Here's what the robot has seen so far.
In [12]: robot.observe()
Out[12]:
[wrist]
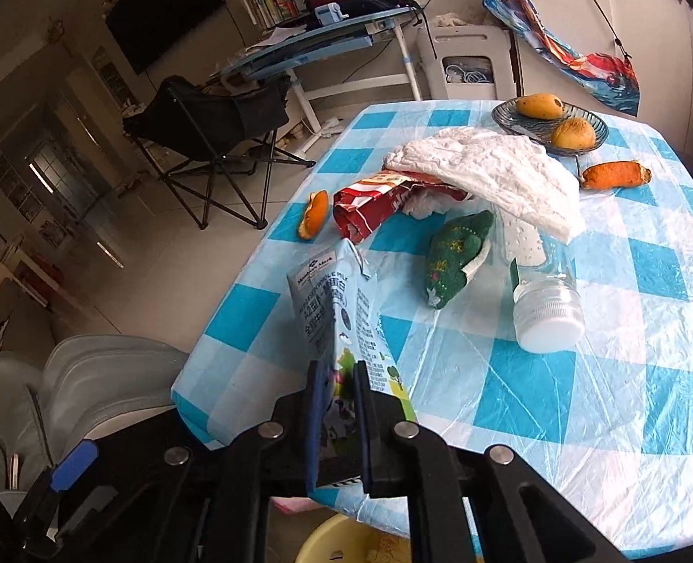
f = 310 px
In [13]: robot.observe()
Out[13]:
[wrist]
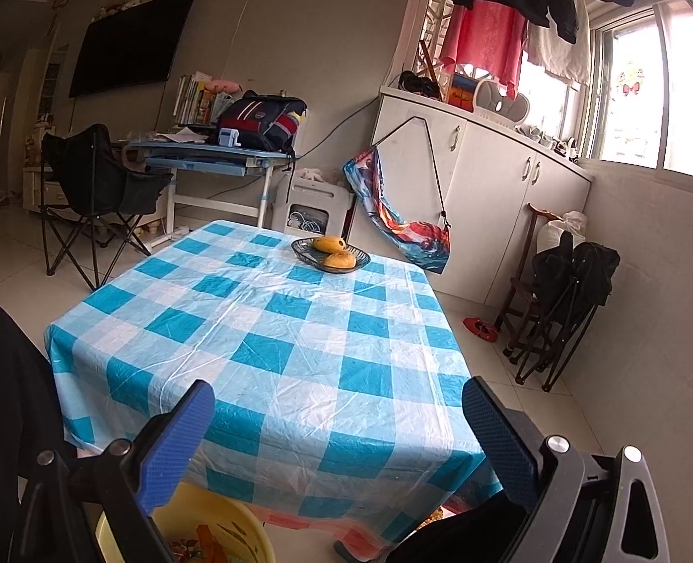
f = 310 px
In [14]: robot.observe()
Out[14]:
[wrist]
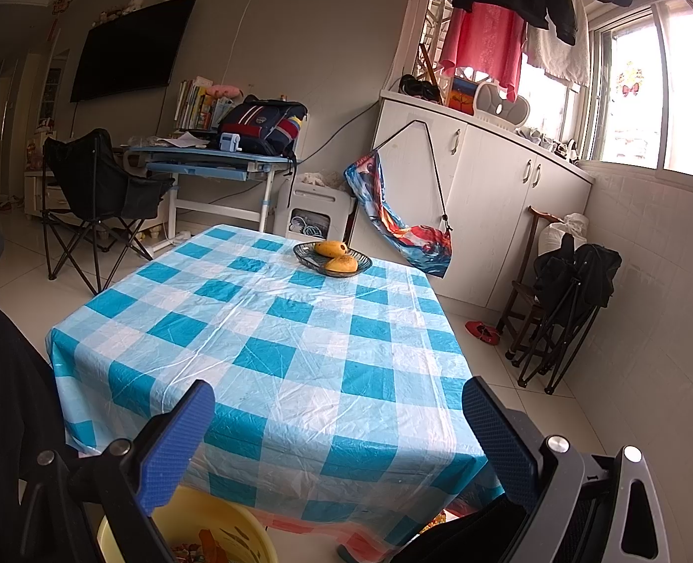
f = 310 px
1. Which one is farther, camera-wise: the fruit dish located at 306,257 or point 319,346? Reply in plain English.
Looking at the fruit dish located at 306,257 and point 319,346, the one further back is the fruit dish located at 306,257.
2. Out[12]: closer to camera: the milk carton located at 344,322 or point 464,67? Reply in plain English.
Between the milk carton located at 344,322 and point 464,67, the lens is nearest to the milk carton located at 344,322.
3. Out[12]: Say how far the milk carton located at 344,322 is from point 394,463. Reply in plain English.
The milk carton located at 344,322 and point 394,463 are 2.7 inches apart.
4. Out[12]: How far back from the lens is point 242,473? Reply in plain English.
Point 242,473 has a depth from the camera of 2.2 inches.
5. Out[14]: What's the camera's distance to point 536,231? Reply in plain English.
The depth at point 536,231 is 50.6 inches.
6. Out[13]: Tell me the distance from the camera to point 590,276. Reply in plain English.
The depth at point 590,276 is 32.5 inches.
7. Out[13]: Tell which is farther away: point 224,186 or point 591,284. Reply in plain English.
Between point 224,186 and point 591,284, the more distant from the lens is point 224,186.
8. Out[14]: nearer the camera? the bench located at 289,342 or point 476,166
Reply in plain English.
Comparing the bench located at 289,342 with point 476,166, the nearer to the camera is the bench located at 289,342.
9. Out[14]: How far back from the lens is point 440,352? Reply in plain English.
The photo places point 440,352 at a depth of 14.5 inches.
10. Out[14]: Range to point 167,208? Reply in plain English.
The distance from the camera to point 167,208 comes out to 58.3 inches.
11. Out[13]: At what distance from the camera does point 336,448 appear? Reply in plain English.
The depth of point 336,448 is 8.6 inches.
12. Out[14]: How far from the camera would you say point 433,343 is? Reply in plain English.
Point 433,343 lies at roughly 15.3 inches from the camera.
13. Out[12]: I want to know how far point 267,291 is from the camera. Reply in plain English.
The camera sees point 267,291 at a depth of 9.6 inches.
